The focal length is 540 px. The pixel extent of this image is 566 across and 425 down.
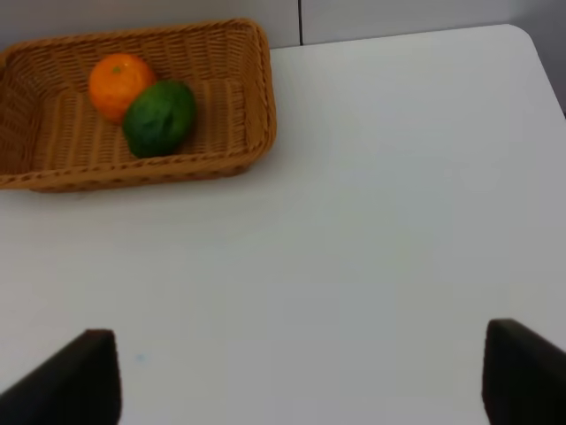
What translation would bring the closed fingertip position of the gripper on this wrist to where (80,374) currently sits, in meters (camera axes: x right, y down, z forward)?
(-0.040, -0.001, -0.021)

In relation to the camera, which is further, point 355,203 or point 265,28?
point 265,28

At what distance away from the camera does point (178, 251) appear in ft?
1.745

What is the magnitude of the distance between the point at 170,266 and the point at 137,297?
0.134ft

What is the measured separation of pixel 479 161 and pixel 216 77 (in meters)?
0.315

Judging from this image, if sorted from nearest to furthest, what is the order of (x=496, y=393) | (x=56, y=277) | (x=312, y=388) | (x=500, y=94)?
(x=496, y=393)
(x=312, y=388)
(x=56, y=277)
(x=500, y=94)

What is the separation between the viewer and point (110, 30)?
2.064 ft

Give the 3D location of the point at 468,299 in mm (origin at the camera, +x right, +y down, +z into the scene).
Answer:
(165, 77, 488)

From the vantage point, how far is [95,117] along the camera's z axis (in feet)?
2.044

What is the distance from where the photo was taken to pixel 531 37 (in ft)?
2.284

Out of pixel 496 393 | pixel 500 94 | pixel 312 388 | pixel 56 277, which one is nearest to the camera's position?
pixel 496 393

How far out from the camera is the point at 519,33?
0.661 meters

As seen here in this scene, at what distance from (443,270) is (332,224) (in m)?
0.113

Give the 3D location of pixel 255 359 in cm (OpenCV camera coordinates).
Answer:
(-2.6, 12.7, 47.0)

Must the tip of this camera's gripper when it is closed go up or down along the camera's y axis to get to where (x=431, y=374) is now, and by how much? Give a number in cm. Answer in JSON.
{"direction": "down", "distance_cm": 10.5}

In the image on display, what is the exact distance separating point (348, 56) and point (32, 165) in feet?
1.257

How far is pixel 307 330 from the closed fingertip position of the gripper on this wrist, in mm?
369

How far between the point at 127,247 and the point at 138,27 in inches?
10.48

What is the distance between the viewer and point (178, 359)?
1.557ft

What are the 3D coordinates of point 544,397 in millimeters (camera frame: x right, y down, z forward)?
(45, 32, 94)

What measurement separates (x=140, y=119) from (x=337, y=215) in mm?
217

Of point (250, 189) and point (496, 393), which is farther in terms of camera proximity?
point (250, 189)

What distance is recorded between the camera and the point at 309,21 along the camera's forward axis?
0.644m

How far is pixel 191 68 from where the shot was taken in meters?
0.639

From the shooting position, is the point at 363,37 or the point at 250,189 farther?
the point at 363,37

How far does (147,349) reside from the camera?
1.580 ft

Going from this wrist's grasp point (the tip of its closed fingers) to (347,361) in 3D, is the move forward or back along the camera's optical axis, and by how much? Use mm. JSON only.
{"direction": "forward", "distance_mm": 345}
